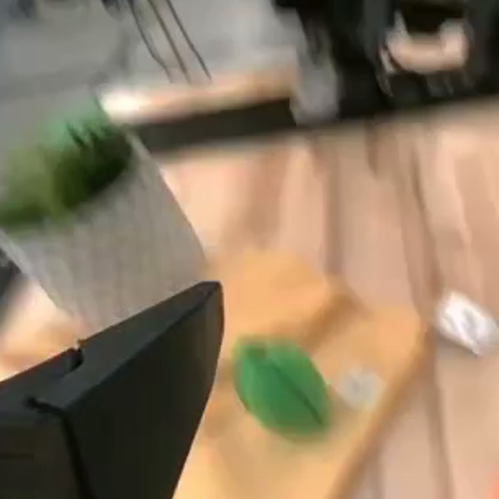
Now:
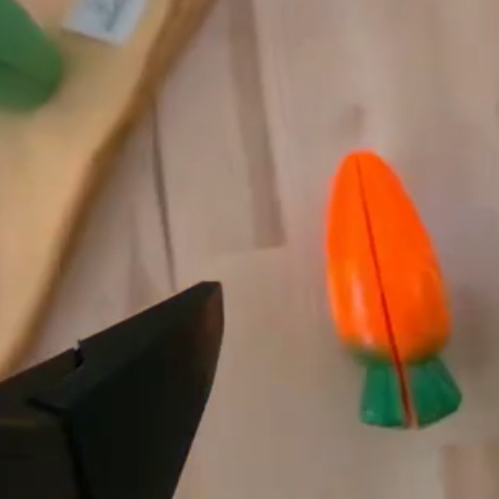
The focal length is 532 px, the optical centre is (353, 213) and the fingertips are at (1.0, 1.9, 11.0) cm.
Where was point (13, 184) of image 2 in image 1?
[289, 487]
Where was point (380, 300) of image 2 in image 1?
out of view
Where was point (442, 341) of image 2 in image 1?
out of view
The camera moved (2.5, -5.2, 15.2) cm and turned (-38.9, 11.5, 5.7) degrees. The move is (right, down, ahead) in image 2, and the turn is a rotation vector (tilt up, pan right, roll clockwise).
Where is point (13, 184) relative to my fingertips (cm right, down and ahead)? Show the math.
Match in image 1: (289, 487)
Lens distortion: small
Corrected for the turn = (289, 487) rotated by (38.9, -11.5, -5.7) degrees = (193, 116)
Parallax in x = 193 - 13 = 180 px
Pixels from centre = 193 - 353 = -160 px
Depth = (focal length · move right - pixels from centre · move ahead) / parallax = (532 · 2.5 - (-160) · 15.2) / 180 = (1330 - (-2432)) / 180 = 3762 / 180 = 20.9 cm
Right of the camera ≈ -13.5 cm
Down from the camera ≈ -1.2 cm
From the fingertips = (right, down, depth) - fingertips = (-13.5, -1.2, 20.9) - (1.0, 1.9, 11.0) = (-14.5, -3.1, 9.9) cm
Between the fingers? no
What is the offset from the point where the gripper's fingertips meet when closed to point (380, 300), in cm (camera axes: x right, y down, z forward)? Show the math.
Match in image 1: out of view, so can't triangulate
Depth by eye ≈ 16.5 cm
Right of the camera = (x - centre x) · depth / focal length = (380 - 353) · 16.5 / 532 = 0.8 cm
Down from the camera = (y - centre y) · depth / focal length = (300 - 213) · 16.5 / 532 = 2.7 cm
From the fingertips = (right, down, depth) - fingertips = (0.8, 2.7, 16.5) - (1.0, 1.9, 11.0) = (-0.2, 0.8, 5.5) cm
Between the fingers? no
